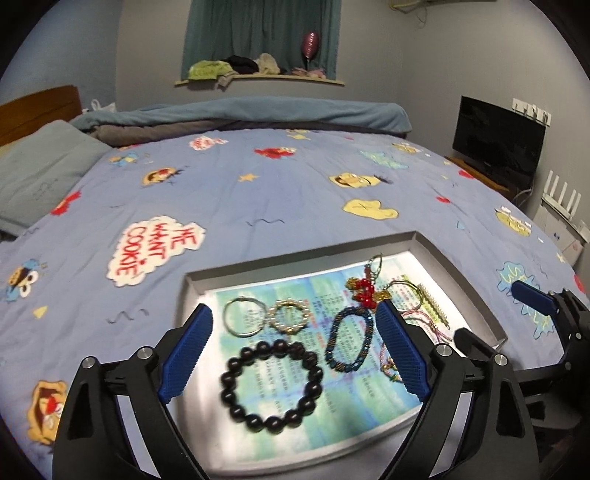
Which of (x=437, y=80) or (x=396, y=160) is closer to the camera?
(x=396, y=160)

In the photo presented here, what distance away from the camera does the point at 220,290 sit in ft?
0.776

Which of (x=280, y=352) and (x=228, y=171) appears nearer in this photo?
(x=280, y=352)

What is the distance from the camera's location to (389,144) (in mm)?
843

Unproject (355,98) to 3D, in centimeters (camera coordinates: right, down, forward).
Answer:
(61.9, -149.6, 192.7)

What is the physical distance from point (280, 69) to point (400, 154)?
1.971m

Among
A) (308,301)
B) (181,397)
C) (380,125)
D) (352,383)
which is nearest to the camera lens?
(181,397)

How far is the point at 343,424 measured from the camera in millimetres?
132

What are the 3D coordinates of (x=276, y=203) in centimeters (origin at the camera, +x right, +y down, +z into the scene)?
(-3.3, -7.2, 39.5)

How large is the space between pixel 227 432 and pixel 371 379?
0.127 meters

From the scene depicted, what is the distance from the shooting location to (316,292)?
24.1 centimetres

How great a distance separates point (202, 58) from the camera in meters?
1.524

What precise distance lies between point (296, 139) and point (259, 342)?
0.777 m

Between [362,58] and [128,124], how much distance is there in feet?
7.043

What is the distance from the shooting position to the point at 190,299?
0.211 meters

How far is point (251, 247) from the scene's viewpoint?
0.299m

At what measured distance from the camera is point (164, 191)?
42.6 cm

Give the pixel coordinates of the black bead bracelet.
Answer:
(271, 382)
